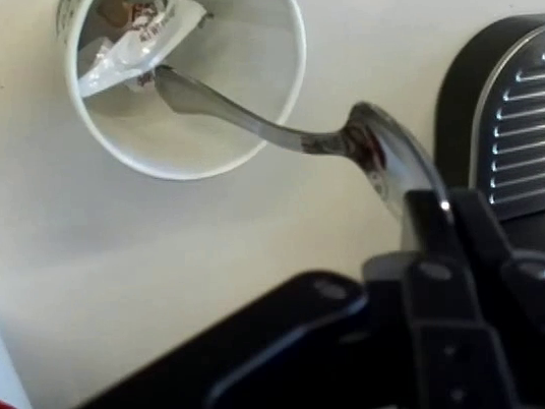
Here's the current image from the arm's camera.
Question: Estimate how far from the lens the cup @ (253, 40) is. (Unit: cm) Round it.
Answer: Estimated at 30 cm.

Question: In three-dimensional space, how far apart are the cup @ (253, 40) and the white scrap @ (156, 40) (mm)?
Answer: Around 46 mm.

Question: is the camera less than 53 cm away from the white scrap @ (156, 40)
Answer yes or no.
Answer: Yes.

